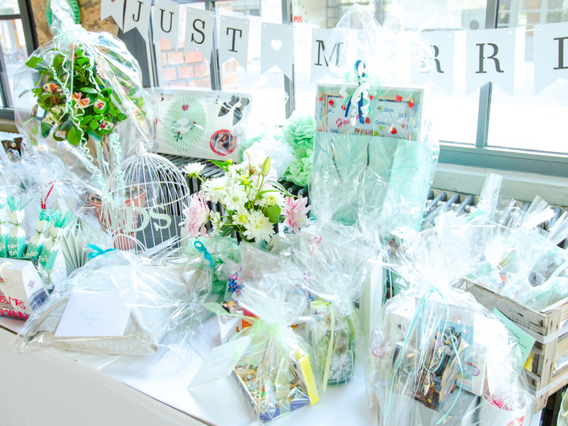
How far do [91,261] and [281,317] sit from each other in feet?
1.92

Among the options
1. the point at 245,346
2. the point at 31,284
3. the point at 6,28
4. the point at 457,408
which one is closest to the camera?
the point at 457,408

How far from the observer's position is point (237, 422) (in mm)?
889

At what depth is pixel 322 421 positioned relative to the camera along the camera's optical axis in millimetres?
880

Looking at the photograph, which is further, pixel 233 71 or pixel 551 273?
pixel 233 71

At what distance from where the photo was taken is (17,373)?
3.98ft

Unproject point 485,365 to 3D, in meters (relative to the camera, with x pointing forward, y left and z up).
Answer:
(0.76, -0.34, -0.26)

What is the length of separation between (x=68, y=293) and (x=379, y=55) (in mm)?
991

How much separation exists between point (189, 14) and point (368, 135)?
3.31 feet

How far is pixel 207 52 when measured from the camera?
73.7 inches

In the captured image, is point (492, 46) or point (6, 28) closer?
point (492, 46)

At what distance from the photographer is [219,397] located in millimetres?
946

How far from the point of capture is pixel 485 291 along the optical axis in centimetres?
91

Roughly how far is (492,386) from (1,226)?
1192 millimetres

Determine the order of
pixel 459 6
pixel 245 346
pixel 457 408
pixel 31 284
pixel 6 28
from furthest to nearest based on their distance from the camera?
pixel 6 28, pixel 459 6, pixel 31 284, pixel 245 346, pixel 457 408

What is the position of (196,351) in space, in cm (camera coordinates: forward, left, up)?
(109, 20, -32)

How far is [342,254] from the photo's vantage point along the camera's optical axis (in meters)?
1.00

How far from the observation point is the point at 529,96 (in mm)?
1508

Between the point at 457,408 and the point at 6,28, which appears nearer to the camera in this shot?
the point at 457,408

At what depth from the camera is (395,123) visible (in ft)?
3.90

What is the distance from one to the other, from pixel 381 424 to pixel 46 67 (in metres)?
1.34

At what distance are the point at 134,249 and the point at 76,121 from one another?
0.42 m

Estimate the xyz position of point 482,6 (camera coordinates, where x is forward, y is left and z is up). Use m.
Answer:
(1.45, -0.66, 0.68)
